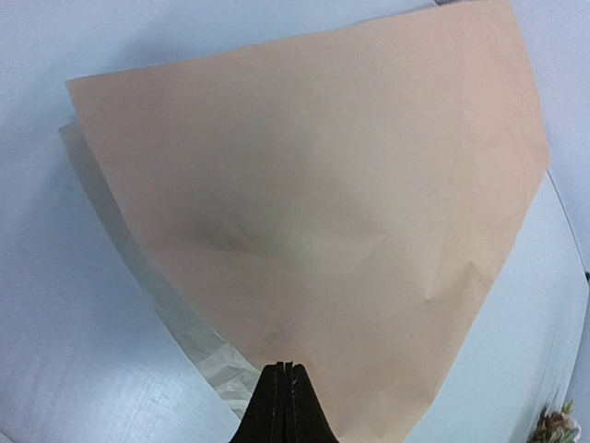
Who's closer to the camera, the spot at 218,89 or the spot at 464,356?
spot at 218,89
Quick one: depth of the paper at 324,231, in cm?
15.1
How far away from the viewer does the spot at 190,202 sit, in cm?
13.0
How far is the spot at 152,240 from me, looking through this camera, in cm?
12.5
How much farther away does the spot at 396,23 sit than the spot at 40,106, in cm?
8.1
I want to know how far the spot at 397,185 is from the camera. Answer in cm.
17.5
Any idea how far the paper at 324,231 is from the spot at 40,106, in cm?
15.9
